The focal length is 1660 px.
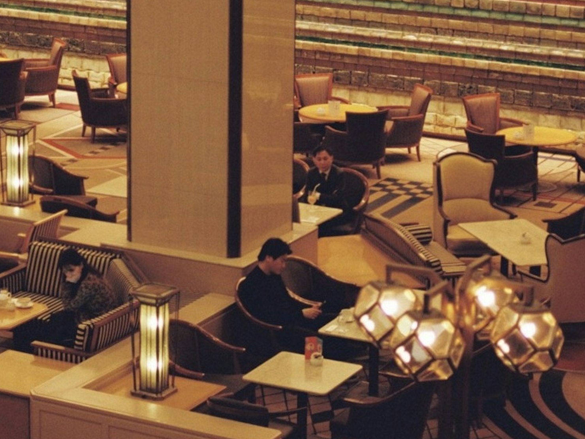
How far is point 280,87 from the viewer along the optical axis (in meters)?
9.97

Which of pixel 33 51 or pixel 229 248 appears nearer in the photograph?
pixel 229 248

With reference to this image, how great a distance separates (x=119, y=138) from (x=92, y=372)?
21.6 ft

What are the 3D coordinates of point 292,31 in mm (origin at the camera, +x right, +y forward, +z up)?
(4, 9971, 1130)

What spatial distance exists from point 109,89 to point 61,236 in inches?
175

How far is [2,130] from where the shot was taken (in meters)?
11.5

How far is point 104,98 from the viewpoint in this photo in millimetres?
14641

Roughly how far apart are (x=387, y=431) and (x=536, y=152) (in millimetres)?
5314

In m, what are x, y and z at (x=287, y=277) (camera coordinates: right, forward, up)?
(-0.03, 9.85, -0.34)

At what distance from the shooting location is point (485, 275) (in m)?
4.89

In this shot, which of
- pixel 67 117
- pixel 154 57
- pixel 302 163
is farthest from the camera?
pixel 67 117

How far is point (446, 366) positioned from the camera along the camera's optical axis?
4767 millimetres

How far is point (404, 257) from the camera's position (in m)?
10.4

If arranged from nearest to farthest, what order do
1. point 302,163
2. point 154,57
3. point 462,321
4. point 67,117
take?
point 462,321 → point 154,57 → point 302,163 → point 67,117

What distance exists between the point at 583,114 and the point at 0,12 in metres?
6.44

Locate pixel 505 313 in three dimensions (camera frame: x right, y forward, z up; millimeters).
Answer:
(610, 4873, -270)

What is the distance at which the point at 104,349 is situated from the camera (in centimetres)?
898

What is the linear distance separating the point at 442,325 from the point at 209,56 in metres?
5.02

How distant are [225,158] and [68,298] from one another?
4.03 ft

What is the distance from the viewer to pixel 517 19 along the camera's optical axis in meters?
14.8

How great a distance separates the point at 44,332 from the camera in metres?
9.28

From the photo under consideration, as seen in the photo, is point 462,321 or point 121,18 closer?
point 462,321

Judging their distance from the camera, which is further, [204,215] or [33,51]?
[33,51]
